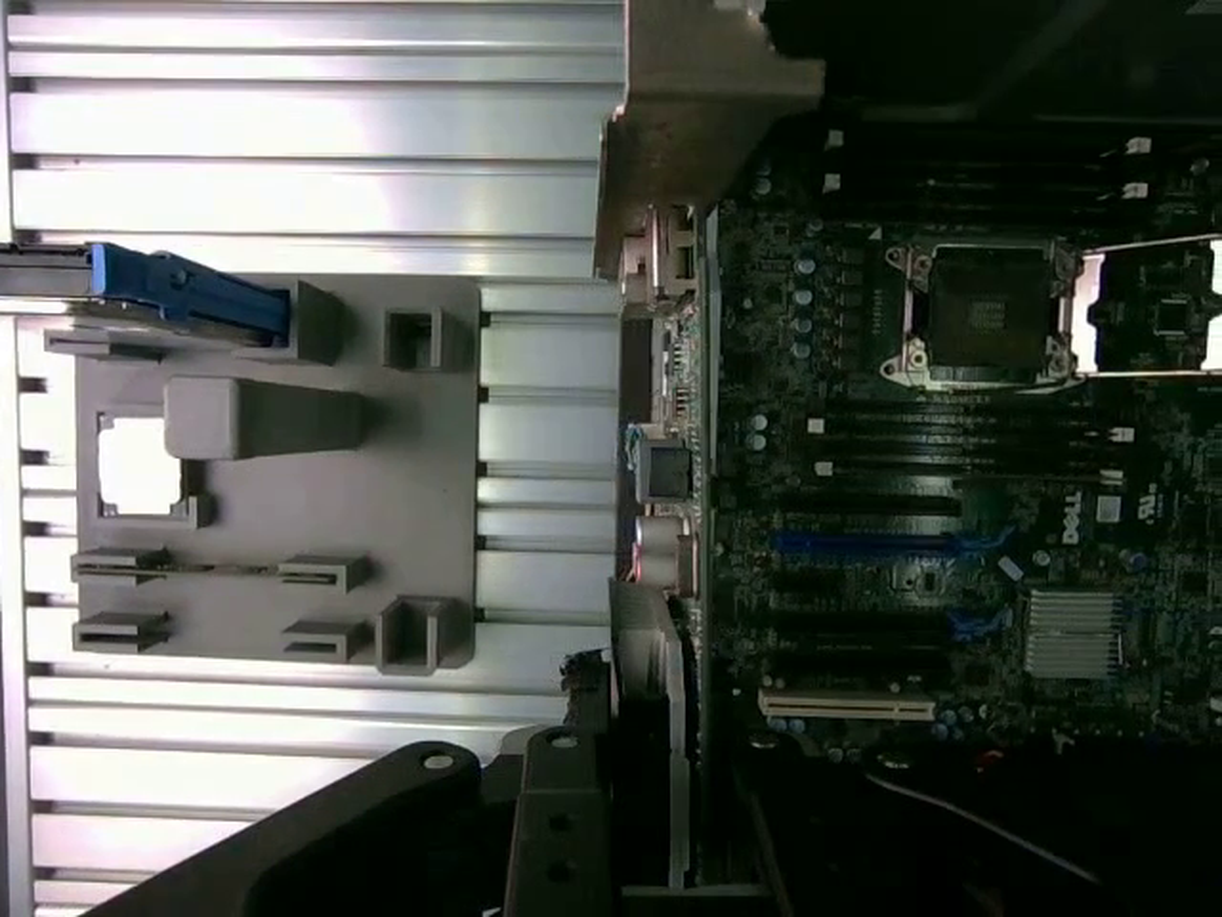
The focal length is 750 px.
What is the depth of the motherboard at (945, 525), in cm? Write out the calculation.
Actual span ≈ 30.5 cm
Edges: (945, 128), (945, 742)
Span in the image = 742 - 128 = 614 px
Depth = focal length × actual span / span in the image = 750 × 30.5 / 614 = 37.3 cm
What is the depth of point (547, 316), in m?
0.40
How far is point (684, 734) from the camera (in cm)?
11.9
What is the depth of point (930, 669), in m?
0.38
